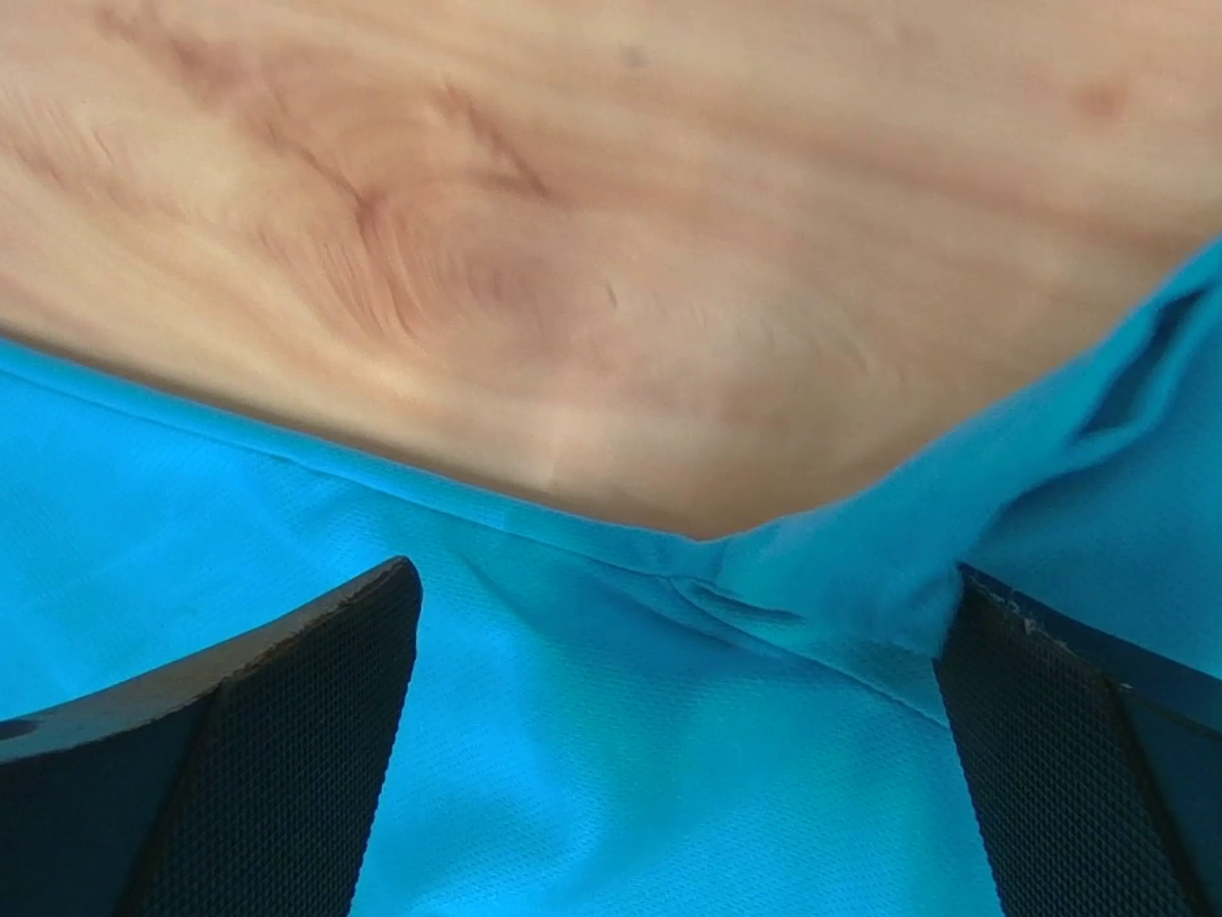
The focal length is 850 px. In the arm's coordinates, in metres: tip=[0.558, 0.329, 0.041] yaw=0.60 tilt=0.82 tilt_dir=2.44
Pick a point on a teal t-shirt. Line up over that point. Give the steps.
Teal t-shirt: at (674, 776)
Spot straight below the gripper: (698, 549)
Gap right in the image ≈ -0.006 m
Gap up in the image ≈ -0.048 m
Image right, in the arm's axes = (cos(yaw), sin(yaw)) = (cos(0.60), sin(0.60)) = (0.825, 0.565)
Image up, in the arm's axes = (-sin(yaw), cos(yaw)) = (-0.565, 0.825)
Move = gap right × image right + gap up × image up = -0.006 × (0.825, 0.565) + (-0.048) × (-0.565, 0.825) = (0.022, -0.043) m
New position = tip + move = (0.558, 0.329) + (0.022, -0.043) = (0.580, 0.286) m
Distance to move = √(0.022² + (-0.043)²) = 0.048 m
Lined up before the move (within 0.02 m)? 0.048 ≥ 0.02, so no
